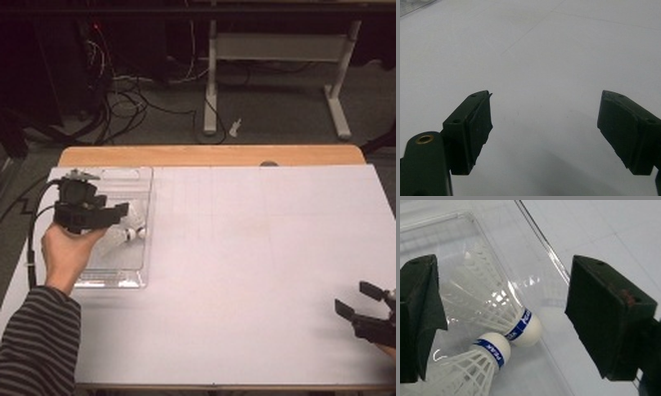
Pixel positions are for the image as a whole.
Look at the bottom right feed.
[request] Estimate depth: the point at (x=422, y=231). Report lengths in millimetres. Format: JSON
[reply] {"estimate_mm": 241}
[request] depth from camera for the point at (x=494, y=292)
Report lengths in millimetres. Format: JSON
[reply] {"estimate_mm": 182}
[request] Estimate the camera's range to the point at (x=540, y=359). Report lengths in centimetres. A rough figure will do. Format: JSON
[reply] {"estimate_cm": 22}
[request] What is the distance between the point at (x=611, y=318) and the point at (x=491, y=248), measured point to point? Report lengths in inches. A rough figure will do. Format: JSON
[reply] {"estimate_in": 7}
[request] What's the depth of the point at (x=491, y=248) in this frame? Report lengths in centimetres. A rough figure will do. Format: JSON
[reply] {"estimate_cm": 25}
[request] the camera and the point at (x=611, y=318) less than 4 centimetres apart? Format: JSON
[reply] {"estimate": false}
